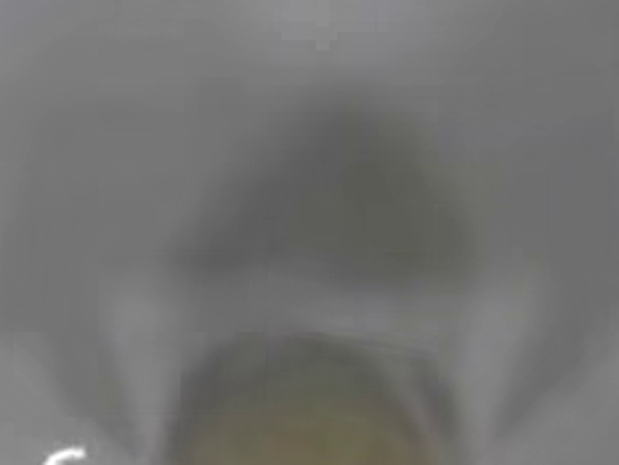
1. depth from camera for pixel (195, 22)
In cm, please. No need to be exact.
25
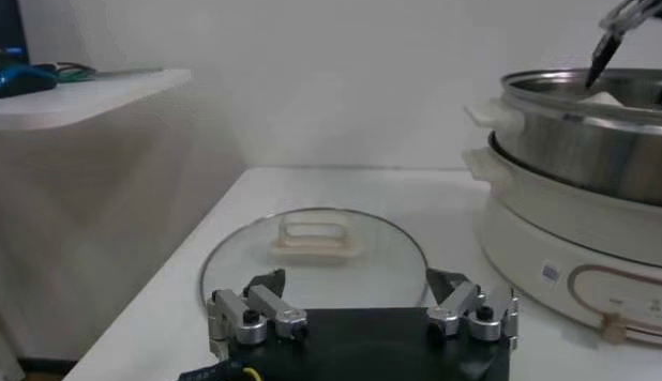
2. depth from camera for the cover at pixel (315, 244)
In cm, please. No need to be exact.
43
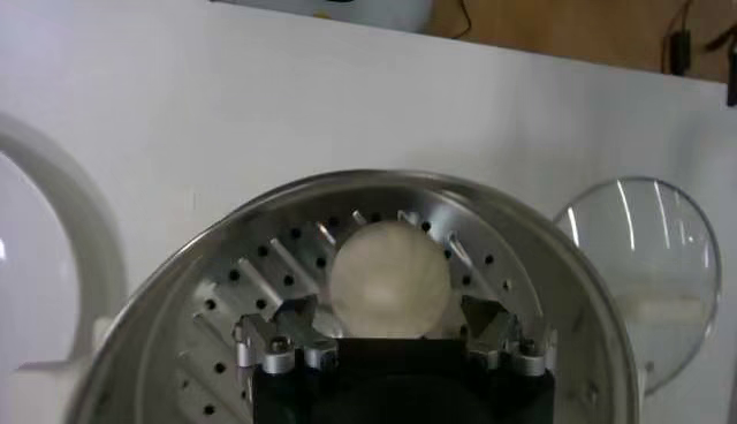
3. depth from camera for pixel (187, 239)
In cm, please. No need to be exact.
36
